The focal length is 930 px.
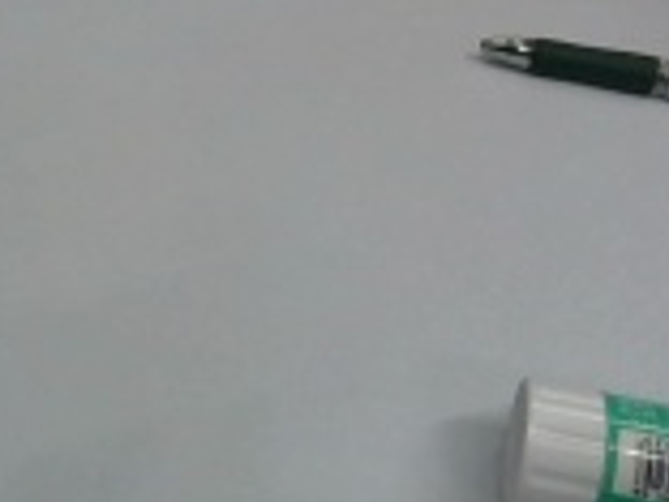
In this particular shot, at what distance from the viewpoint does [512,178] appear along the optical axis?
0.263 meters

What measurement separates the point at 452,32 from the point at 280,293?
0.134 metres

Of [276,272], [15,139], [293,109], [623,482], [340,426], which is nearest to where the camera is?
[623,482]

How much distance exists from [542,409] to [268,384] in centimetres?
6.0

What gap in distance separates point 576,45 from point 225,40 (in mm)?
113

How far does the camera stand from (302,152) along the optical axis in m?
0.265

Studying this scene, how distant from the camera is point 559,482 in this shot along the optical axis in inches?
6.90

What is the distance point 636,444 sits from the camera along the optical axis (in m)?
0.174

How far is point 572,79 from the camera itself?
11.72 inches

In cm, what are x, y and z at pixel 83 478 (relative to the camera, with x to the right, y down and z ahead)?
(-5.0, 4.5, 18.7)

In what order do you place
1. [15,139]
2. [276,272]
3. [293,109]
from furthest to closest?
[293,109] → [15,139] → [276,272]

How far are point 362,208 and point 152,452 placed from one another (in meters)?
0.089

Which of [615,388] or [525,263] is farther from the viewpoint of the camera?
[525,263]

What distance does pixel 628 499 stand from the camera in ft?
0.572

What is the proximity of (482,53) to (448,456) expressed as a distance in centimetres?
15.1

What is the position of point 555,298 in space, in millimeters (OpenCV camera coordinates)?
(53, 11, 232)

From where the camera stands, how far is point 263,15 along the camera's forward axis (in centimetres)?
31.6

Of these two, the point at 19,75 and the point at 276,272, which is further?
the point at 19,75

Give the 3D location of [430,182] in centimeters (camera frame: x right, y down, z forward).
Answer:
(2.6, -1.9, 25.9)

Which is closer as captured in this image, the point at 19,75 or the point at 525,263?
the point at 525,263

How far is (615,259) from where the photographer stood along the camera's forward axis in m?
0.243

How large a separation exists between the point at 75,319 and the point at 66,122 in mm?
77

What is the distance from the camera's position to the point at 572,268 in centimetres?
24.0
